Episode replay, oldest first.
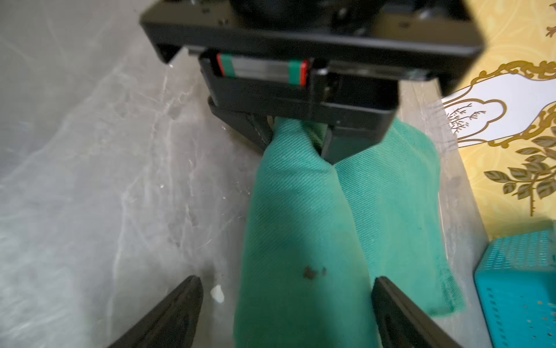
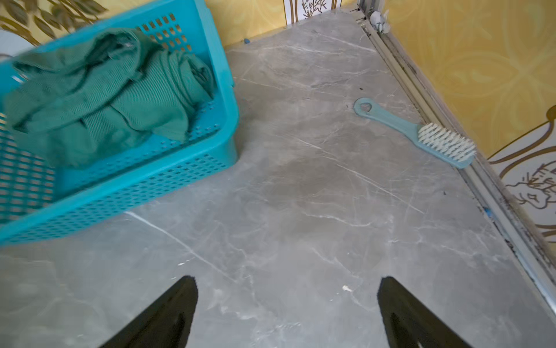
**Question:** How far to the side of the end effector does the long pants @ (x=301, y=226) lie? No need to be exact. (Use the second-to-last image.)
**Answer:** Right 1cm

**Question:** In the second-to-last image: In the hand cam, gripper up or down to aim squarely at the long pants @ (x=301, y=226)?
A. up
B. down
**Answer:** A.

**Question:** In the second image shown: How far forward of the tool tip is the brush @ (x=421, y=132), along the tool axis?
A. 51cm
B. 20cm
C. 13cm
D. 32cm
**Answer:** B.

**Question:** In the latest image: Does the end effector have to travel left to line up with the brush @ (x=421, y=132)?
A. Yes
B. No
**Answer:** B.

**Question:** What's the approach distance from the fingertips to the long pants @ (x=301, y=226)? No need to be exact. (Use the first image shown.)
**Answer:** 1cm

